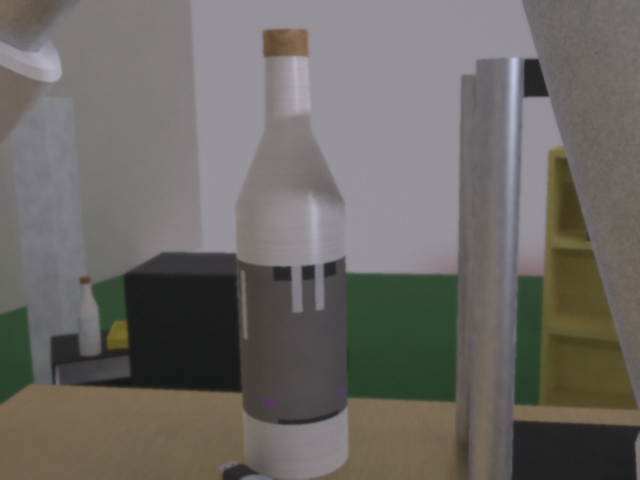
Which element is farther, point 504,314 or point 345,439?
point 345,439

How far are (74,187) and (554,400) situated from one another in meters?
1.879

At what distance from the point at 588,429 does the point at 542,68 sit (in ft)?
1.461

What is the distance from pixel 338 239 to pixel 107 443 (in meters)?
0.246

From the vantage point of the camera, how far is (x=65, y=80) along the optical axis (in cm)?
455.2

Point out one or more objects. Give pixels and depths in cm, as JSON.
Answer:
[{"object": "bottle", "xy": [291, 283], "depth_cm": 48.1}]

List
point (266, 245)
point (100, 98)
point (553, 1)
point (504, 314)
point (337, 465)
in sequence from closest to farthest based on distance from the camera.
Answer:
1. point (553, 1)
2. point (504, 314)
3. point (266, 245)
4. point (337, 465)
5. point (100, 98)

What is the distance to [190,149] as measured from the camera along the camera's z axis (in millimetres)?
5789

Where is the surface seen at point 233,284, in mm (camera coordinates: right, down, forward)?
(-184, 94, 1568)

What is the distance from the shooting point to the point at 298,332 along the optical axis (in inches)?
19.20

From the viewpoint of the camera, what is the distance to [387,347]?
3.511 meters

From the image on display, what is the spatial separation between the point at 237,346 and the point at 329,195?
115.0 cm

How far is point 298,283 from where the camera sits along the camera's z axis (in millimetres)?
482

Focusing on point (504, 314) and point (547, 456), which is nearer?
point (504, 314)

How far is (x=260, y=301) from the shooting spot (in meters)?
0.489

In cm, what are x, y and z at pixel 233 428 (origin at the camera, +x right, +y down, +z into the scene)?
(-6.9, 15.0, 58.9)

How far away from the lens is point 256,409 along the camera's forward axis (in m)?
0.508

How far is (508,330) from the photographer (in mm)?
334
